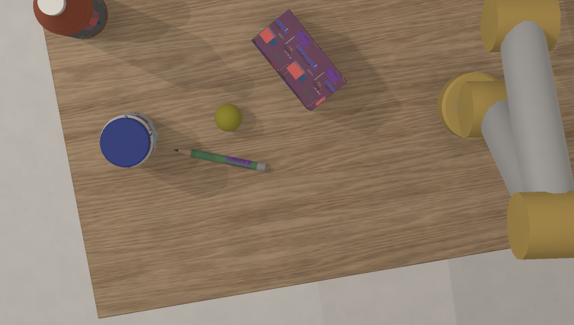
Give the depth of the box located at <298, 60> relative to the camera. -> 1.109 meters.
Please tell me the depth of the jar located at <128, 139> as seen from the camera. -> 1.085 meters.
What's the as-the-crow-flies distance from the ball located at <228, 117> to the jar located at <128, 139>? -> 0.145 meters.
